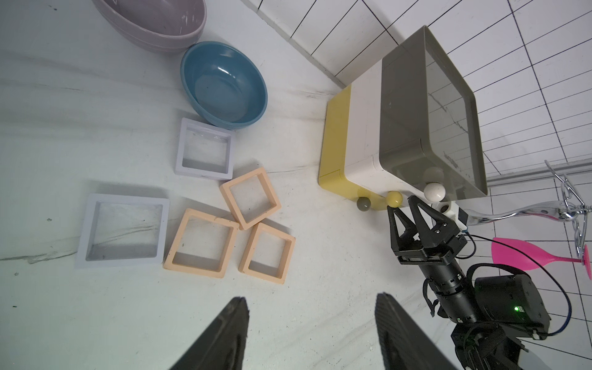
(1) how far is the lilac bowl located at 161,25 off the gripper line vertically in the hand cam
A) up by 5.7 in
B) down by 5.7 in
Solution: A
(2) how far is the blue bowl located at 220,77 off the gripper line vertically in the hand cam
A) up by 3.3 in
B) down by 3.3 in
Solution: A
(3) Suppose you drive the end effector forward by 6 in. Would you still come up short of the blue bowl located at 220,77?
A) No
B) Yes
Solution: B
